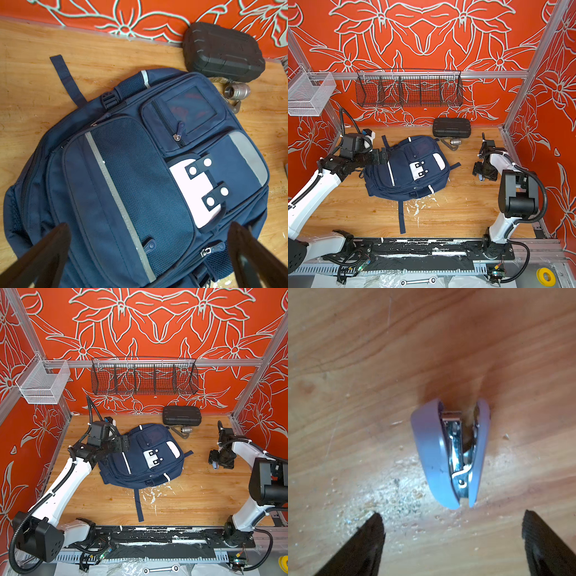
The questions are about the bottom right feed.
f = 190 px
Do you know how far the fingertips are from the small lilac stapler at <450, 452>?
32 mm

